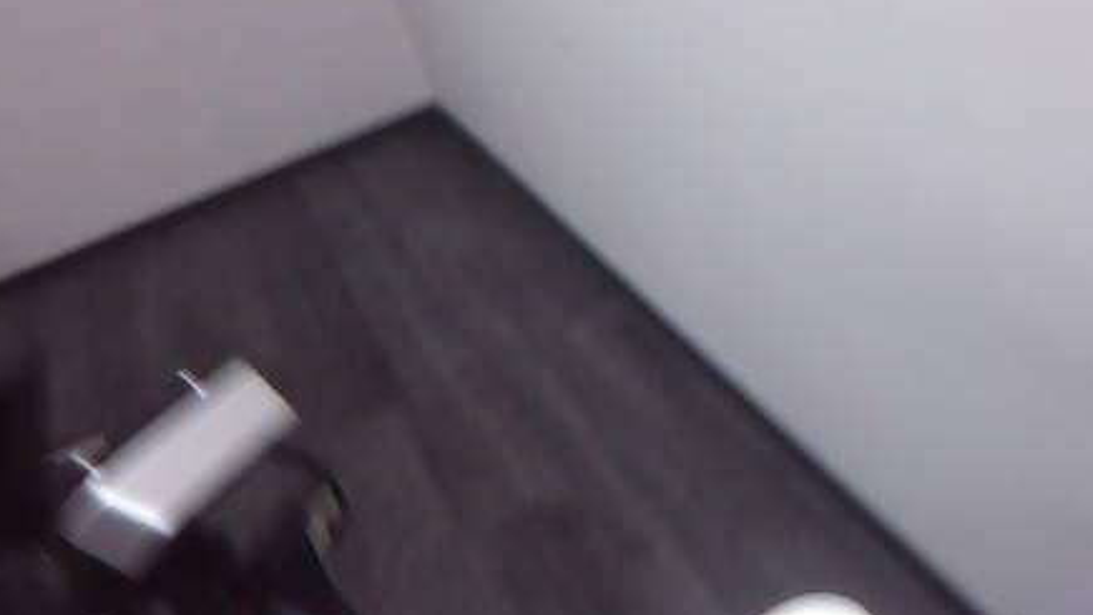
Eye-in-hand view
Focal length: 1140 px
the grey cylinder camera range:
32.7 centimetres
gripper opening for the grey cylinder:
2.8 centimetres
